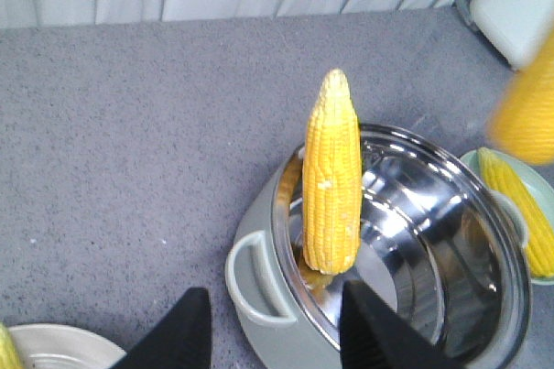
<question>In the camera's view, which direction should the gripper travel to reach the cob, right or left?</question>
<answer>right</answer>
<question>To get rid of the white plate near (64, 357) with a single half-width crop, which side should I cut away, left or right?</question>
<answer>left</answer>
